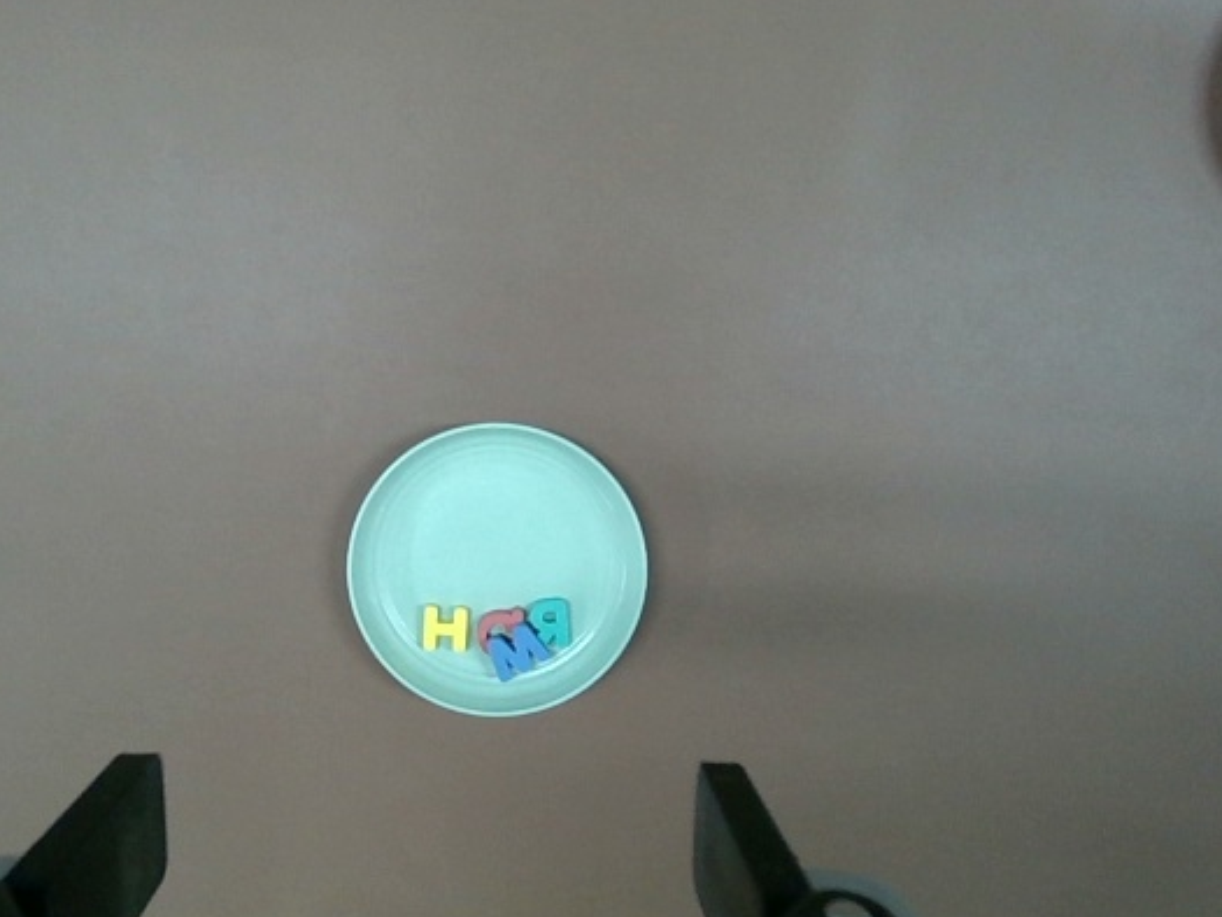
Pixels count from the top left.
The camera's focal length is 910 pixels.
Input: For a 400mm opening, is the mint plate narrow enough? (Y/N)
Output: Y
